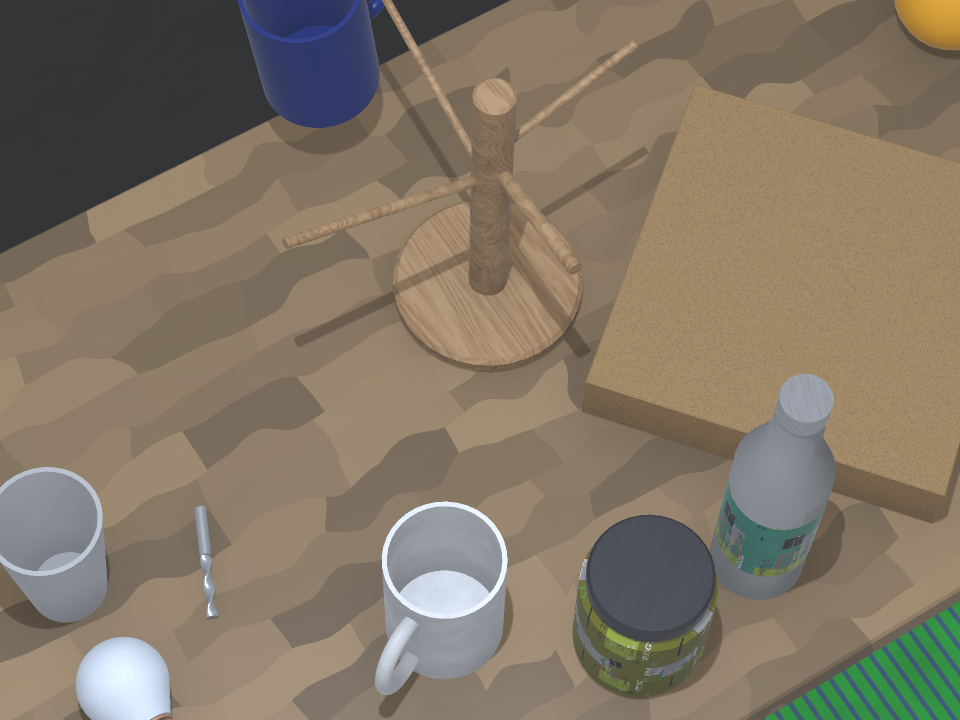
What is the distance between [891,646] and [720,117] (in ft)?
3.020

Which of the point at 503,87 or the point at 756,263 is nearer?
the point at 503,87

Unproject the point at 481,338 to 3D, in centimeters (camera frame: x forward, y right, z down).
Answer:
(156.2, 0.1, -1.4)

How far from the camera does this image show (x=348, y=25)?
1.487 metres

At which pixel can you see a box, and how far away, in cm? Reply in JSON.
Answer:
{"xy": [792, 292], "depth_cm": 154.5}

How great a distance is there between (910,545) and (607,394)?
0.709ft

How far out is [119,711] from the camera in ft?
4.631

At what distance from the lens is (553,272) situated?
1585mm

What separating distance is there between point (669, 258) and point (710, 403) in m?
0.108

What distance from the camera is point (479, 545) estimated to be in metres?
1.442

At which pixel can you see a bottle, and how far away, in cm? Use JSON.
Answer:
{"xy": [776, 494], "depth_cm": 136.4}

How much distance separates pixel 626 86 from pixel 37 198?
20.34 inches

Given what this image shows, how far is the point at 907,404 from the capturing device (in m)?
1.510

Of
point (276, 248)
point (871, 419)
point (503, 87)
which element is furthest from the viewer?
point (276, 248)

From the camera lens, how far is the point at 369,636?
1.483 meters

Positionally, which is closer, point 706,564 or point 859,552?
point 706,564

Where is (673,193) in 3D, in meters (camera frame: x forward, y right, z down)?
(1.578, 0.129, -0.111)

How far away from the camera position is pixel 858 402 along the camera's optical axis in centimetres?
151.0

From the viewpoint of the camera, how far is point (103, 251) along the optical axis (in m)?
1.603
